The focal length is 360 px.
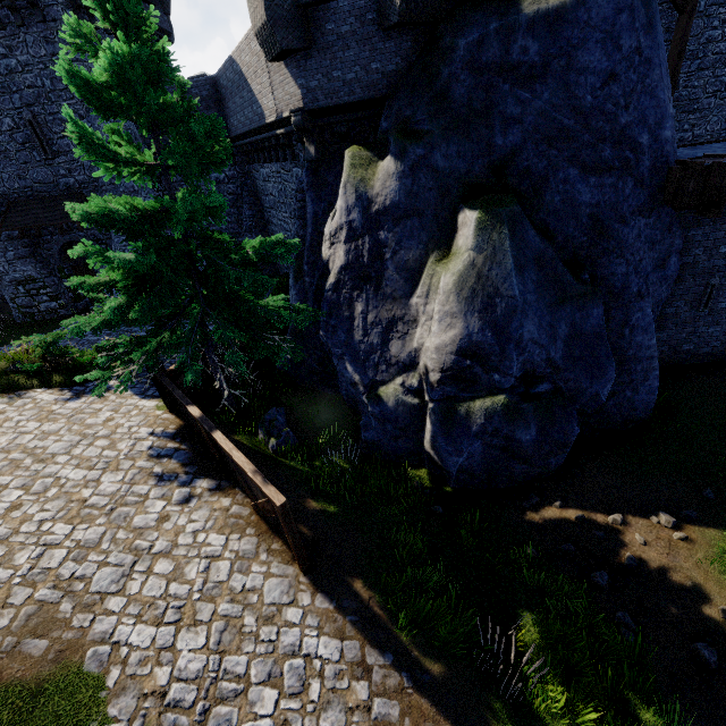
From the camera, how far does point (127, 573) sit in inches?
243

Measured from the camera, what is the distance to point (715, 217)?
345 inches

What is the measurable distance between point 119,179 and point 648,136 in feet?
39.4

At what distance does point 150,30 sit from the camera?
7.52 meters

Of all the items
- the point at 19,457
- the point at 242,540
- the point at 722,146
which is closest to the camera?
the point at 242,540

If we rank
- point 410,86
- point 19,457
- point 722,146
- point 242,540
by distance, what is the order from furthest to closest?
1. point 722,146
2. point 410,86
3. point 19,457
4. point 242,540

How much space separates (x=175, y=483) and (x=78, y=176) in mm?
20213

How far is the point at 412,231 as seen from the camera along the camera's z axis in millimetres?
9008

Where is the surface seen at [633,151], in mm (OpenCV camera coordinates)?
(6341, -4958, 8508)

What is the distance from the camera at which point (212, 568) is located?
6316 millimetres

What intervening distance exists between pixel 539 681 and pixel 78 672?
6.78 metres

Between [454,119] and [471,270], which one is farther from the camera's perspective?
[454,119]

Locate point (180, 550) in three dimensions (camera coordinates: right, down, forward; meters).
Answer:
(-3.28, 3.38, 6.54)

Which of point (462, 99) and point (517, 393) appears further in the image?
point (462, 99)

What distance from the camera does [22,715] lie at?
4.65 m

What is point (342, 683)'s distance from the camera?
527cm

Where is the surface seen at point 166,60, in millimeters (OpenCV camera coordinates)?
(-3844, -5905, 7090)

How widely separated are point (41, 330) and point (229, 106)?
647 inches

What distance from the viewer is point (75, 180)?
19.3 meters

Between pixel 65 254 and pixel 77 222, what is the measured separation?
376cm

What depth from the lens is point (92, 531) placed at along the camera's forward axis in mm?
6703

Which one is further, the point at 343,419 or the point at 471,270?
the point at 343,419

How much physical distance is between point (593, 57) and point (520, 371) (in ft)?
23.8
